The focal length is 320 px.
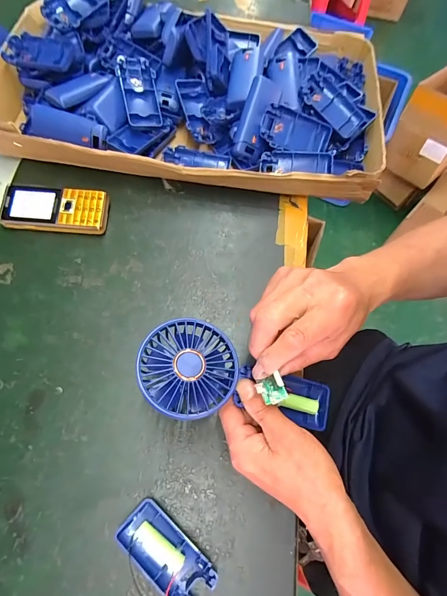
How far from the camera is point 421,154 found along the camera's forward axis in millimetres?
1261

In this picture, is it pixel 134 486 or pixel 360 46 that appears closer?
pixel 134 486

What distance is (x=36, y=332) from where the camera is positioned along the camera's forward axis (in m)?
0.36

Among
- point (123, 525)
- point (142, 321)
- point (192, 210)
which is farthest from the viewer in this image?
point (192, 210)

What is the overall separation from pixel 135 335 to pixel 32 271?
0.16 meters

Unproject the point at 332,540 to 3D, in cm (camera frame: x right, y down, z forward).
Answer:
(8.5, 19.2, 23.2)

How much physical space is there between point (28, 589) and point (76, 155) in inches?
18.57

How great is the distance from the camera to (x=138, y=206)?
0.45 metres

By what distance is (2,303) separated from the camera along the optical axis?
36.7cm

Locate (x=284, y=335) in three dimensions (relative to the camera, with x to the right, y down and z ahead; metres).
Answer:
(0.047, 0.033, 0.253)

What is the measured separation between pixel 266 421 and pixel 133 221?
306 mm

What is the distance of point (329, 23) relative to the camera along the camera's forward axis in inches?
54.31

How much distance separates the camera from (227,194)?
18.39 inches

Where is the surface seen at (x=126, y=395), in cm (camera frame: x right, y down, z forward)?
(-10.5, 10.9, 33.1)

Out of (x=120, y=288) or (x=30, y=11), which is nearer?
(x=120, y=288)

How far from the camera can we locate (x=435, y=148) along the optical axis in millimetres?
1209

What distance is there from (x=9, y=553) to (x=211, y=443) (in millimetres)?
209

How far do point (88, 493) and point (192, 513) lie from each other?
10.2 centimetres

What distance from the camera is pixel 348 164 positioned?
0.49 meters

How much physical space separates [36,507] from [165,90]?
53.7 cm

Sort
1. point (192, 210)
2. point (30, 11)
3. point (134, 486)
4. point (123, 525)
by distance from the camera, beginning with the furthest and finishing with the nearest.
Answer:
1. point (30, 11)
2. point (192, 210)
3. point (134, 486)
4. point (123, 525)

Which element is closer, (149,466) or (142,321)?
(149,466)

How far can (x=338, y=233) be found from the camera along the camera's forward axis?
1.38 meters
